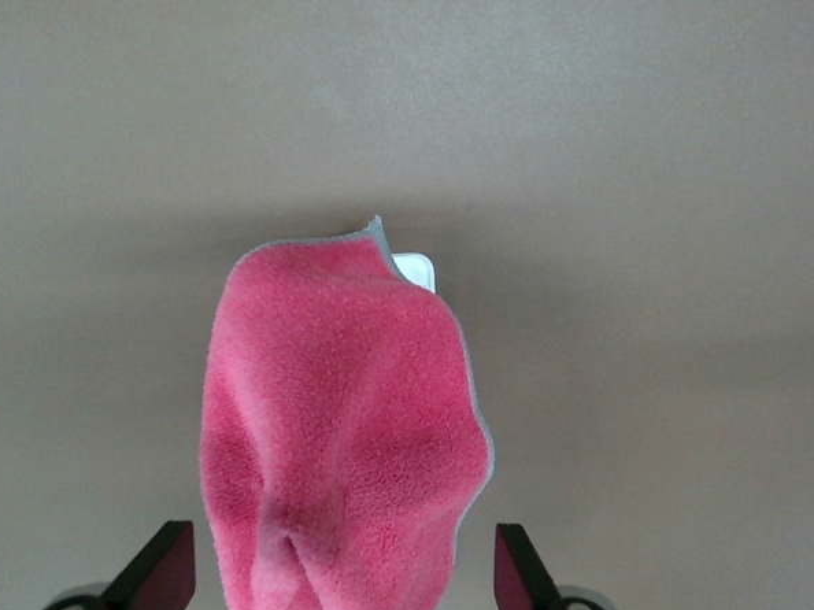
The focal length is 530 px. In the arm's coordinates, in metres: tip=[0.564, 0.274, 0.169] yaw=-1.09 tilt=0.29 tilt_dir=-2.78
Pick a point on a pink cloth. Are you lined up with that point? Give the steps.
Pink cloth: at (346, 442)
Where the gripper would land: (350, 499)
Offset right in the picture ~ -0.002 m
Offset up in the picture ~ 0.018 m
Picture right, in the arm's axes = (cos(yaw), sin(yaw)) = (cos(-1.09), sin(-1.09)) = (0.462, -0.887)
Picture up, in the arm's axes = (-sin(yaw), cos(yaw)) = (0.887, 0.462)
Move = offset right * picture right + offset up * picture up = -0.002 * (0.462, -0.887) + 0.018 * (0.887, 0.462) = (0.015, 0.010) m
New position = tip + move = (0.564, 0.274) + (0.015, 0.010) = (0.579, 0.284) m
Distance to move = sqrt(0.015**2 + 0.010**2) = 0.018 m
Lined up (within 0.02 m)? 0.018 < 0.02, so yes
